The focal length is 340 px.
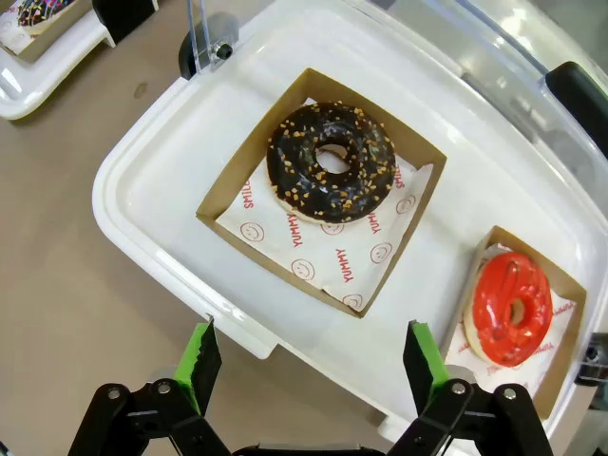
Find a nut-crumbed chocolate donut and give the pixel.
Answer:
(330, 161)

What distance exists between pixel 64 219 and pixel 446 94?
360 millimetres

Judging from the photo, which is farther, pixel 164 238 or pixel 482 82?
pixel 482 82

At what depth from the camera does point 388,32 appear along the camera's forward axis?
287mm

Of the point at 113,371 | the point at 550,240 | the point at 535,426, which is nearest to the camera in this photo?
the point at 535,426

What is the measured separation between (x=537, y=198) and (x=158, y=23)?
0.418 metres

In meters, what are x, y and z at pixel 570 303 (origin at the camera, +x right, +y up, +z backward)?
(0.262, -0.067, -0.263)

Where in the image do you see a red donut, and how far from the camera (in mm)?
(514,310), 240 mm

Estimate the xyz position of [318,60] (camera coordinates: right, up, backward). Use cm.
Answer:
(1.2, 15.4, -27.6)

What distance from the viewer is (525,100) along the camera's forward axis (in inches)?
10.31

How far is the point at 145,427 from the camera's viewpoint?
88 millimetres

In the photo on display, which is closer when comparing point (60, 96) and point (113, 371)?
point (113, 371)

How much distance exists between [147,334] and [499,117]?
364 mm

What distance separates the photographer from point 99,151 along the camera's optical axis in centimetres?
24.6

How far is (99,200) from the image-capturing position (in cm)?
21.4

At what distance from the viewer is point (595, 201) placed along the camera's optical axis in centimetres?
27.8

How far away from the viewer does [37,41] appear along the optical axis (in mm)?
227

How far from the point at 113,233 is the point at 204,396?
15.2 cm

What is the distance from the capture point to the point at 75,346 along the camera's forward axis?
0.220m
